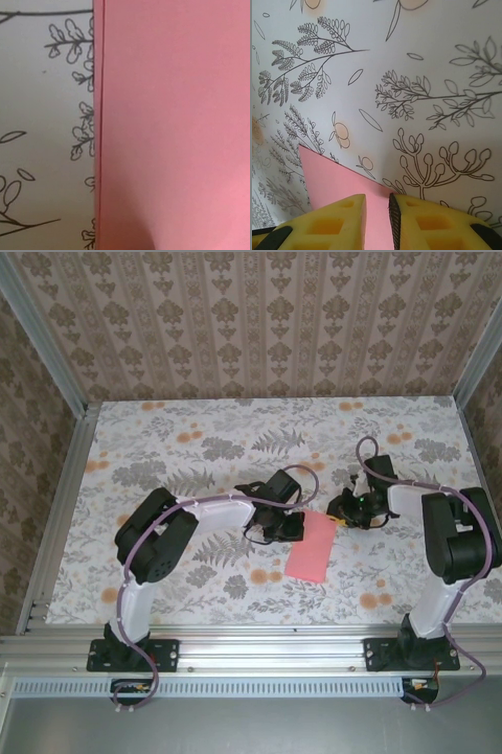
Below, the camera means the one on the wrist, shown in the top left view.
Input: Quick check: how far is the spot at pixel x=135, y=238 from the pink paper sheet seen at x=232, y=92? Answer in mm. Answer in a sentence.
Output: A straight line from the spot at pixel x=135, y=238 to the pink paper sheet seen at x=232, y=92 would be 41 mm long.
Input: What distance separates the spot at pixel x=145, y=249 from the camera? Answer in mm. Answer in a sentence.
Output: The spot at pixel x=145, y=249 has a depth from the camera of 92 mm.
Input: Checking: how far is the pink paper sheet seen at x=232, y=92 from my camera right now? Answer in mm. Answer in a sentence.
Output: Along the camera's viewing axis, the pink paper sheet seen at x=232, y=92 is 93 mm out.
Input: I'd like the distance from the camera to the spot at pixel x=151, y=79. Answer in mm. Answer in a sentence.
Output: The camera is separated from the spot at pixel x=151, y=79 by 82 mm.
